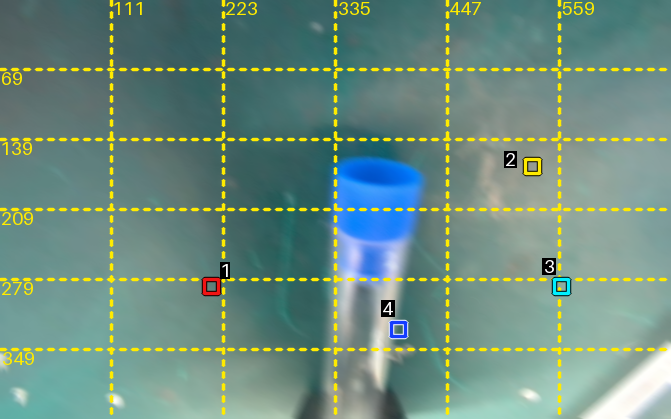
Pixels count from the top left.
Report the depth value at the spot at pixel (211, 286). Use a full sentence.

From the lens, the spot at pixel (211, 286) is about 8.5 centimetres away.

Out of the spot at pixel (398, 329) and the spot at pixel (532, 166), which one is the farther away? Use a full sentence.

For the spot at pixel (398, 329) versus the spot at pixel (532, 166), the deeper object is the spot at pixel (398, 329).

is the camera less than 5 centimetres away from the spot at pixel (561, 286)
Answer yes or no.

No.

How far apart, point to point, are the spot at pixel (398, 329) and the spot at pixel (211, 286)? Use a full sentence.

The segment joining the spot at pixel (398, 329) and the spot at pixel (211, 286) has a length of 4.8 centimetres.

